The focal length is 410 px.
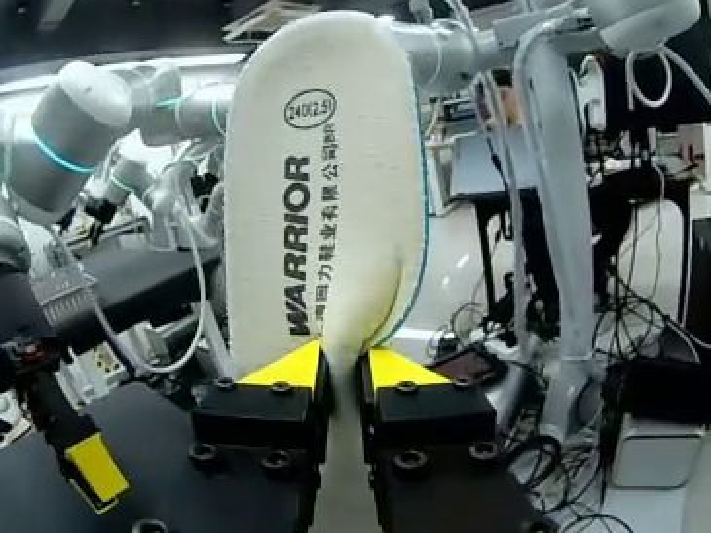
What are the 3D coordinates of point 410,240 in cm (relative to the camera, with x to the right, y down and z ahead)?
(1.7, -0.8, 12.5)

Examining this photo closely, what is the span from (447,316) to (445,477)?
2292mm

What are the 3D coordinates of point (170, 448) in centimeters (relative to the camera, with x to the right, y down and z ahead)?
(-23.9, 25.2, 47.1)

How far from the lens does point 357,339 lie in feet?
0.414

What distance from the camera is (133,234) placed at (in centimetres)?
378.2

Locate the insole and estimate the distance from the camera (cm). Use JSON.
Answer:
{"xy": [324, 197], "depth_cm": 12.9}

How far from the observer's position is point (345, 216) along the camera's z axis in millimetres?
128

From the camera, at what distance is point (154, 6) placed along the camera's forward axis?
146.03 inches

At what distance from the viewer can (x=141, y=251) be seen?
1834 mm

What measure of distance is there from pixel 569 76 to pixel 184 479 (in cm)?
93.6

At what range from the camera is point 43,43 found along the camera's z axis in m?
2.922

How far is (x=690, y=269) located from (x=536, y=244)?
0.714m

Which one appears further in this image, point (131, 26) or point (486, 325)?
point (131, 26)

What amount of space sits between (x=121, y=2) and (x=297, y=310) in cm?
513.3

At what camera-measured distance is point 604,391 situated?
37.97 inches

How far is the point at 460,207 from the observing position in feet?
14.252

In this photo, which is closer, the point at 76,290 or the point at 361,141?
the point at 361,141

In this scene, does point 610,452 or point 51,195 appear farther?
point 610,452
